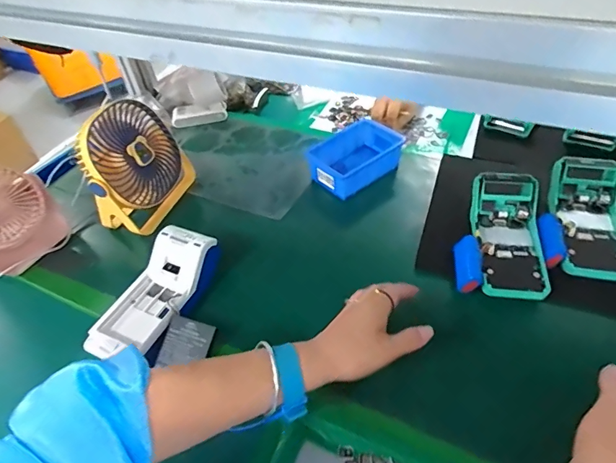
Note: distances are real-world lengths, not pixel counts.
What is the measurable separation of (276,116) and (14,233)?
51.5 centimetres

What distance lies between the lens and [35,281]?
59.5cm

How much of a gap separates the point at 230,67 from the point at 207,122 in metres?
0.646

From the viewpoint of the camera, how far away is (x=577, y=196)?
0.569m

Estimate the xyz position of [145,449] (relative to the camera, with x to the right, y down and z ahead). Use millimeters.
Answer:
(-115, 154, 296)

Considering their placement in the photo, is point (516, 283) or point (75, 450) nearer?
point (75, 450)

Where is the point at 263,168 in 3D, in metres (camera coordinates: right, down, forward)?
(-0.080, -0.111, 0.739)

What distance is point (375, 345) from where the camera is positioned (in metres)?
0.406

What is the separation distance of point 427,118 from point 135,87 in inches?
23.93

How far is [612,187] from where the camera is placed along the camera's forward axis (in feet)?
1.815

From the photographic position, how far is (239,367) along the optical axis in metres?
0.367

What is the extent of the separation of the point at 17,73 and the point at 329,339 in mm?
2736

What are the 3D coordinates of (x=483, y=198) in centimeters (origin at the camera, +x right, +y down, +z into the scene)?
(23.5, -4.4, 55.8)

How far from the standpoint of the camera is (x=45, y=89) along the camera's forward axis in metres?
2.028

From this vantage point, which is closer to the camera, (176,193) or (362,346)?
(362,346)

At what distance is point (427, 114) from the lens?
0.843 m

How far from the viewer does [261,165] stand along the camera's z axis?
739mm

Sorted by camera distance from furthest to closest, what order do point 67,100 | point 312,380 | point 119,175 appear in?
point 67,100 > point 119,175 > point 312,380

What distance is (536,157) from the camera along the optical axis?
28.06 inches

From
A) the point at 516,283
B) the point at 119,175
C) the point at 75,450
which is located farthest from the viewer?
the point at 119,175

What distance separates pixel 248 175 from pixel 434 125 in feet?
1.243

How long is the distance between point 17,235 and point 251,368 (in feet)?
1.448

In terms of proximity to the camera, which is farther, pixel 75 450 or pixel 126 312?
pixel 126 312
